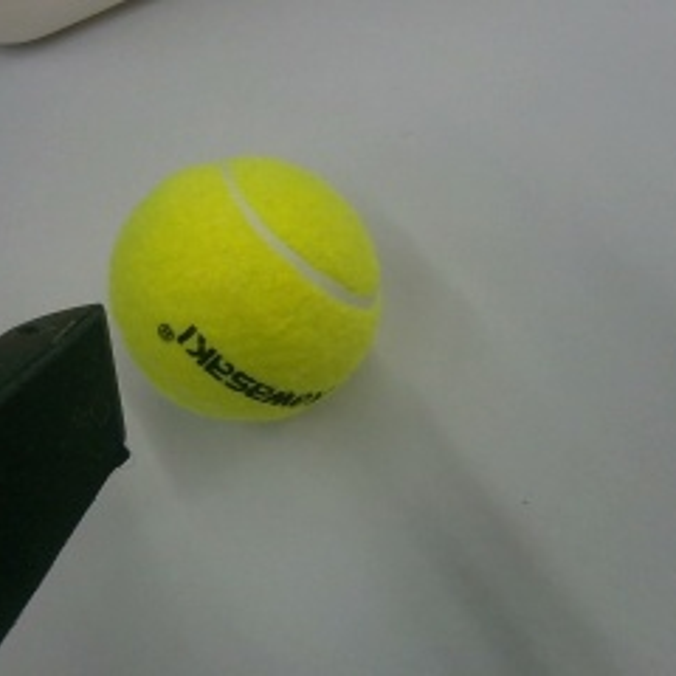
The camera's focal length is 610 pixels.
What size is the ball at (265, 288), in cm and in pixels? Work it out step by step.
Actual span ≈ 6.1 cm
Edges: (111, 288), (378, 288)
Span in the image = 378 - 111 = 267 px
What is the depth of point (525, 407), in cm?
17.6
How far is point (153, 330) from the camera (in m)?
0.131
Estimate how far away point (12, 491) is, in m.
0.068
